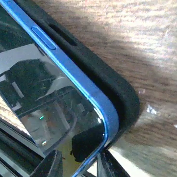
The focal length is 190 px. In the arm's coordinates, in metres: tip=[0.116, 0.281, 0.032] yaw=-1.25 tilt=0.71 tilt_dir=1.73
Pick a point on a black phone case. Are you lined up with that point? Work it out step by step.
Black phone case: at (118, 99)
Where the gripper would land if lowered vertically: (80, 160)
Gap right in the picture ≈ 0.013 m
Gap up in the picture ≈ 0.034 m
Picture right, in the arm's axes = (cos(yaw), sin(yaw)) = (cos(-1.25), sin(-1.25)) = (0.315, -0.949)
Picture up, in the arm's axes = (-sin(yaw), cos(yaw)) = (0.949, 0.315)
Move = gap right × picture right + gap up × picture up = 0.013 × (0.315, -0.949) + 0.034 × (0.949, 0.315) = (0.036, -0.002) m
New position = tip + move = (0.116, 0.281) + (0.036, -0.002) = (0.152, 0.279) m
Length of the move = √(0.036² + (-0.002)²) = 0.036 m
Lined up (within 0.02 m)? 0.036 ≥ 0.02, so no
